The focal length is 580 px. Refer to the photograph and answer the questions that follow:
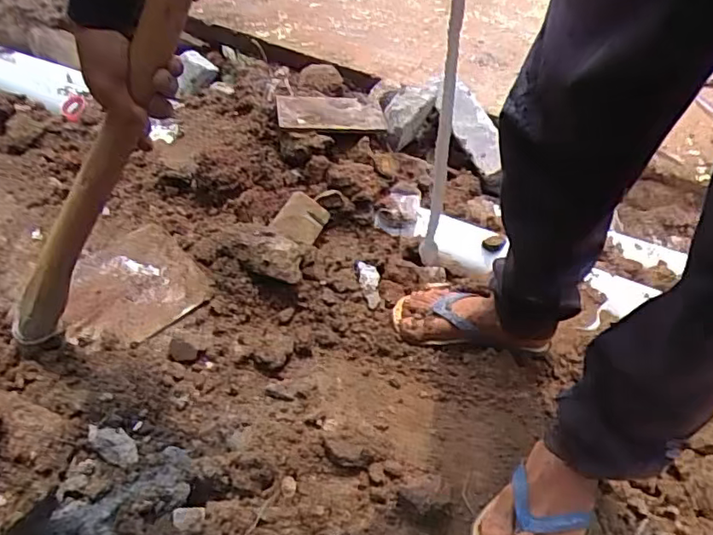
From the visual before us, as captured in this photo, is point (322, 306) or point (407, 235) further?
point (407, 235)

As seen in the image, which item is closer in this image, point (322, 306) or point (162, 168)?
point (322, 306)

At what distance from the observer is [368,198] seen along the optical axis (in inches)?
41.61

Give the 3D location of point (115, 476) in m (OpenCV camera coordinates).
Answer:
(-0.302, 0.263, 0.726)

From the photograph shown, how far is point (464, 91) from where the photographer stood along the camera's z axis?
45.70 inches

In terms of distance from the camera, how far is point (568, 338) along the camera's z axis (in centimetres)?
92.5

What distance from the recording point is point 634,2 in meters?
0.506

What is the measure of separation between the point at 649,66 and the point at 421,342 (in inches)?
19.69

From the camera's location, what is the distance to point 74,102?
1.259 meters

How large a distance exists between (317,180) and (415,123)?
0.252 m

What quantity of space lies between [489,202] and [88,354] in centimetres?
74.1

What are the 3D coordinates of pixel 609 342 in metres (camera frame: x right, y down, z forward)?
(0.276, 0.082, 0.631)

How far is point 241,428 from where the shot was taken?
0.778 meters

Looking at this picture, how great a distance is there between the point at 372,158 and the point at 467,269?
283 millimetres

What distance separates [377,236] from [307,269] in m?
0.181

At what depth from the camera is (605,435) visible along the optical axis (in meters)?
0.636

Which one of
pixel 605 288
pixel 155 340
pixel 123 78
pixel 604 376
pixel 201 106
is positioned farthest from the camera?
pixel 201 106

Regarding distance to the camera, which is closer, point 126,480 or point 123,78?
point 123,78

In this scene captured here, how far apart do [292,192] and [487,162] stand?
0.383 meters

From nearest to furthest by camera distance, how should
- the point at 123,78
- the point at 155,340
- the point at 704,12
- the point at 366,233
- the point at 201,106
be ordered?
the point at 704,12, the point at 123,78, the point at 155,340, the point at 366,233, the point at 201,106

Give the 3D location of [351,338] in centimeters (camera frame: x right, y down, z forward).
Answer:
(-0.7, 10.9, 88.6)

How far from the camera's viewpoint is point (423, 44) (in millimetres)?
1377

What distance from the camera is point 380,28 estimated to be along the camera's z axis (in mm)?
1430
